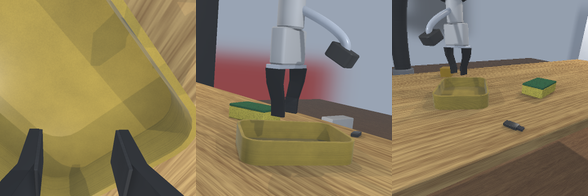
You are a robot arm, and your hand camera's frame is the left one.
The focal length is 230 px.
straight-line distance the spot at pixel (76,26) to the tray at (39,82): 5 centimeters
lens-to-tray at (39,82) distance: 16 centimeters
the spot at pixel (23,66) minus the spot at pixel (156,58) depth: 3 centimeters
